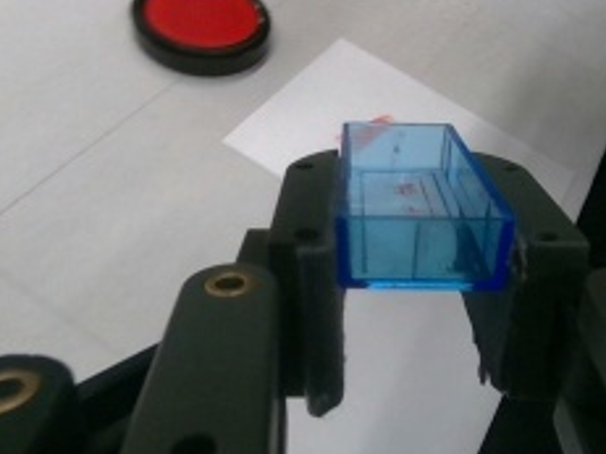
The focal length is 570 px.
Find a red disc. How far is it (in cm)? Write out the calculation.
Position in the image: (200, 11)
Edge pixels: (145, 14), (258, 14)
Span in the image = 258 - 145 = 113 px
Physical span ≈ 5.5 cm
Depth = focal length * physical span / span in the image = 570 * 5.5 / 113 = 27.7 cm
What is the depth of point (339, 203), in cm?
9.0
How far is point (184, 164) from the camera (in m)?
0.249
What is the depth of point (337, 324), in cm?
8.6
